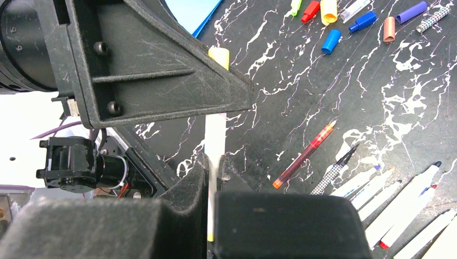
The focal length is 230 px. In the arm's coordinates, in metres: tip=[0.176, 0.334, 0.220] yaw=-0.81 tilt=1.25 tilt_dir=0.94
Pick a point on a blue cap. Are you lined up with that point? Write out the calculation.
Blue cap: pixel (332, 40)
Spot straight below the gripper: (293, 187)
Offset right in the picture ≈ 0.080 m
Offset up in the picture ≈ 0.199 m
Picture right, in the arm's axes = (cos(yaw), sin(yaw)) = (cos(-0.81), sin(-0.81)) = (0.689, -0.724)
Picture up, in the arm's axes = (-sin(yaw), cos(yaw)) = (0.724, 0.689)
Move = offset right × picture right + offset up × picture up = 0.080 × (0.689, -0.724) + 0.199 × (0.724, 0.689) = (0.199, 0.079) m
Goal = tip + move = (0.176, 0.334) + (0.199, 0.079) = (0.375, 0.413) m
Length of the move = √(0.199² + 0.079²) = 0.214 m
Lined up (within 0.02 m)? 0.214 ≥ 0.02, so no
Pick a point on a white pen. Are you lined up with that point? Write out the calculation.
White pen: pixel (442, 221)
Spot straight below the gripper: (293, 187)
Offset right in the picture ≈ 0.149 m
Offset up in the picture ≈ -0.042 m
Picture right, in the arm's axes = (cos(yaw), sin(yaw)) = (cos(-0.81), sin(-0.81)) = (0.689, -0.724)
Picture up, in the arm's axes = (-sin(yaw), cos(yaw)) = (0.724, 0.689)
Move = offset right × picture right + offset up × picture up = 0.149 × (0.689, -0.724) + (-0.042) × (0.724, 0.689) = (0.072, -0.137) m
Goal = tip + move = (0.176, 0.334) + (0.072, -0.137) = (0.248, 0.197) m
Length of the move = √(0.072² + (-0.137)²) = 0.155 m
Lined up (within 0.02 m)? 0.155 ≥ 0.02, so no
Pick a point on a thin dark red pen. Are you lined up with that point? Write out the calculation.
Thin dark red pen: pixel (326, 131)
Spot straight below the gripper: (293, 187)
Offset right in the picture ≈ 0.053 m
Offset up in the picture ≈ 0.068 m
Picture right, in the arm's axes = (cos(yaw), sin(yaw)) = (cos(-0.81), sin(-0.81)) = (0.689, -0.724)
Picture up, in the arm's axes = (-sin(yaw), cos(yaw)) = (0.724, 0.689)
Move = offset right × picture right + offset up × picture up = 0.053 × (0.689, -0.724) + 0.068 × (0.724, 0.689) = (0.086, 0.008) m
Goal = tip + move = (0.176, 0.334) + (0.086, 0.008) = (0.262, 0.342) m
Length of the move = √(0.086² + 0.008²) = 0.086 m
Lined up (within 0.02 m)? 0.086 ≥ 0.02, so no
